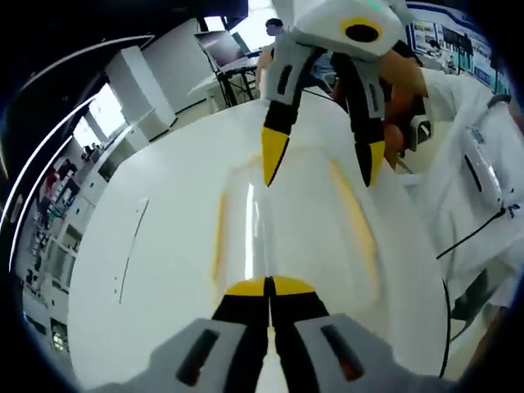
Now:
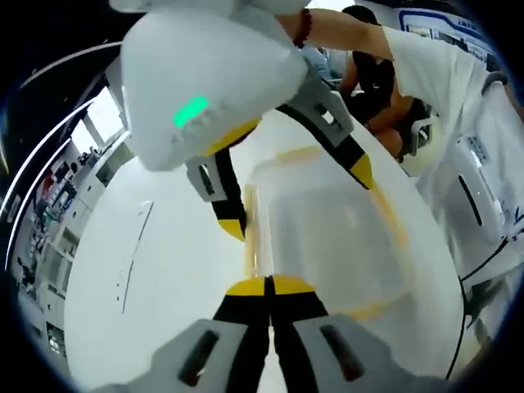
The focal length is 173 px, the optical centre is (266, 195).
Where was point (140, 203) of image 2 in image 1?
[137, 200]
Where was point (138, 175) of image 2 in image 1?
[137, 172]
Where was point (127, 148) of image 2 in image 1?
[129, 143]
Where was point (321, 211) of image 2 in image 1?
[306, 211]
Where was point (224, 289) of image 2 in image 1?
[210, 285]
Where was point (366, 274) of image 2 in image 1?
[347, 278]
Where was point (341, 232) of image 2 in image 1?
[324, 233]
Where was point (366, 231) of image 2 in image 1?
[351, 233]
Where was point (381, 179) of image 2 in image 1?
hidden
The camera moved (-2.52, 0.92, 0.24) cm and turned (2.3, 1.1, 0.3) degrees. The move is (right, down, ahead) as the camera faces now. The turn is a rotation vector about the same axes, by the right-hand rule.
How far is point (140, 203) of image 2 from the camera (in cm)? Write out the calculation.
In image 1: (137, 200)
Lens distortion: too large to triangulate
Estimated depth ≈ 39.2 cm
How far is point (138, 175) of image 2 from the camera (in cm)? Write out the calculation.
In image 1: (137, 172)
Lens distortion: too large to triangulate
Estimated depth ≈ 53.3 cm
